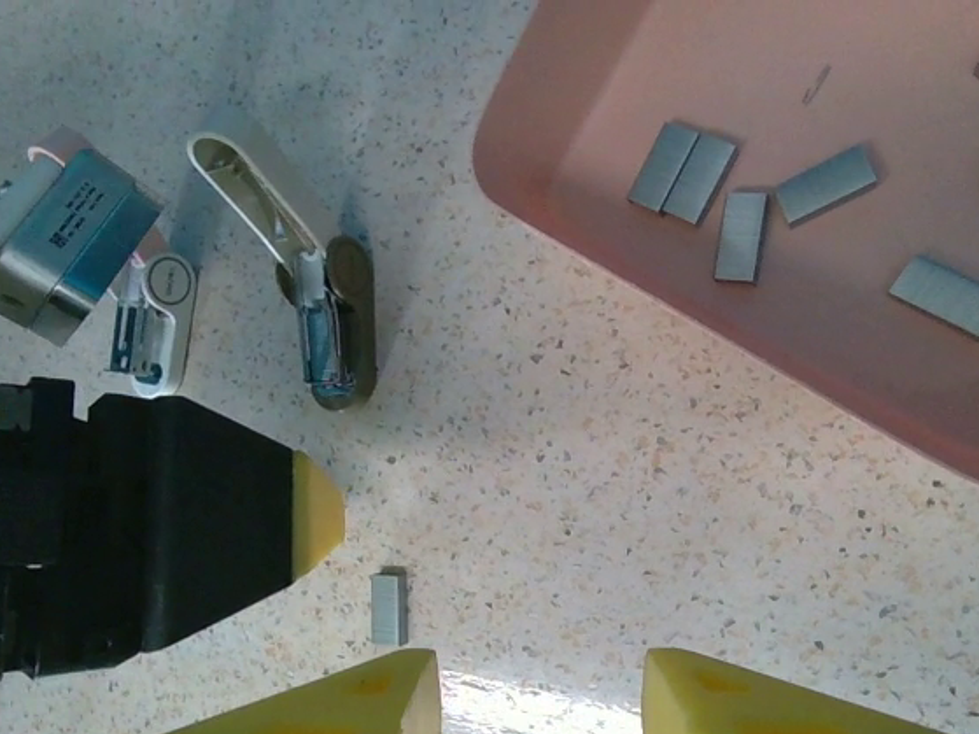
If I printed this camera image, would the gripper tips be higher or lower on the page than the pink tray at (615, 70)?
Lower
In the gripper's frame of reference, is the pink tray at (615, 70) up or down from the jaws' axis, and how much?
Up by 78 mm
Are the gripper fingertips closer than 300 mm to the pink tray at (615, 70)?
Yes
